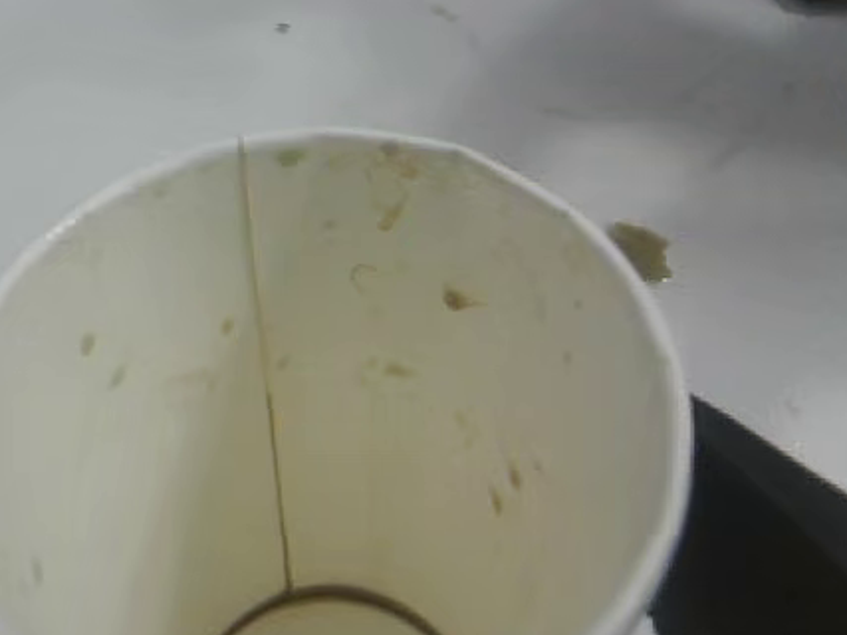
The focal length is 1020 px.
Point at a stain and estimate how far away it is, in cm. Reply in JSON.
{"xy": [639, 241], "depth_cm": 30.4}
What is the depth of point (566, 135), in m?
0.33
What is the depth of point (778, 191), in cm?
31.6
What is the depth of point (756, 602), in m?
0.09
